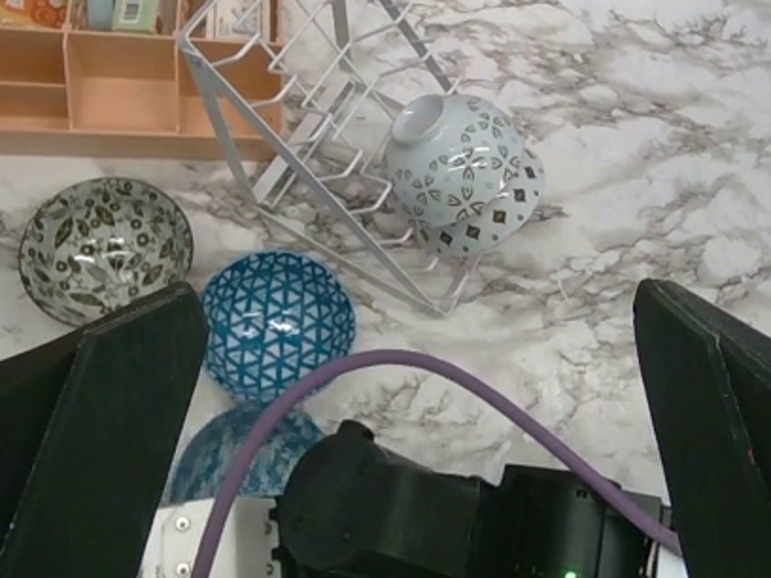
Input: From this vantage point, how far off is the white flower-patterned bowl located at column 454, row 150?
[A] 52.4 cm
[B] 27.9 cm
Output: [A]
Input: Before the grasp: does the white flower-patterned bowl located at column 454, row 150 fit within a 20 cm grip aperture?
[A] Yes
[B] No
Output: [A]
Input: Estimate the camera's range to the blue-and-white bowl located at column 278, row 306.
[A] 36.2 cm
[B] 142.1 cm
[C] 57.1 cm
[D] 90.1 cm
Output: [C]
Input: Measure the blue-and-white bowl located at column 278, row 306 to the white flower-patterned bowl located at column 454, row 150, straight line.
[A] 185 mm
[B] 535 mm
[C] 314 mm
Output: [A]
